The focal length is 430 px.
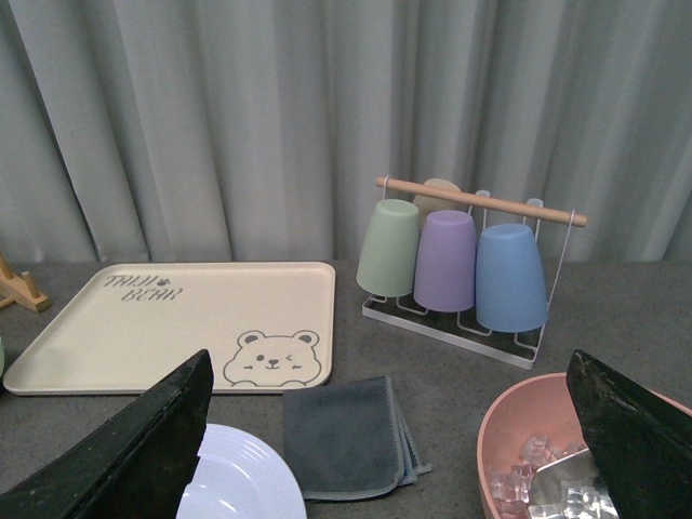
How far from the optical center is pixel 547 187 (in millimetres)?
718

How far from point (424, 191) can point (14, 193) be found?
636 mm

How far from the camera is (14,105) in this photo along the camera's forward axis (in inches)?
23.68

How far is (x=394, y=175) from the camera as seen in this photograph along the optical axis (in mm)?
673

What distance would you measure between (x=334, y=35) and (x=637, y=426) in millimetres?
618

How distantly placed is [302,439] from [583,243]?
58.2cm

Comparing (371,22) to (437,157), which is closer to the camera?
(371,22)

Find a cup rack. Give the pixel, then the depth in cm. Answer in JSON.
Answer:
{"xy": [483, 200], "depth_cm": 51.7}

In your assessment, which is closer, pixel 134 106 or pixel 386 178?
pixel 386 178

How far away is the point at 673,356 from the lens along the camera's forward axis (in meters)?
0.528

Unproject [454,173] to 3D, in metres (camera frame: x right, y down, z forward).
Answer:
(0.169, -0.142, 0.671)

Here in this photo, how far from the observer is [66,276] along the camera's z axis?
70.6 cm

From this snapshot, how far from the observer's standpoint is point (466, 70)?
1.966 ft

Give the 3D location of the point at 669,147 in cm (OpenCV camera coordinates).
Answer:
(49.5, -18.0, 65.3)

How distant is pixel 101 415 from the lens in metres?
0.461

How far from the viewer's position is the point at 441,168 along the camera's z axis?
2.218ft

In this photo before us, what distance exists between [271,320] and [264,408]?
6.03 inches

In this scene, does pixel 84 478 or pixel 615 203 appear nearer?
pixel 84 478
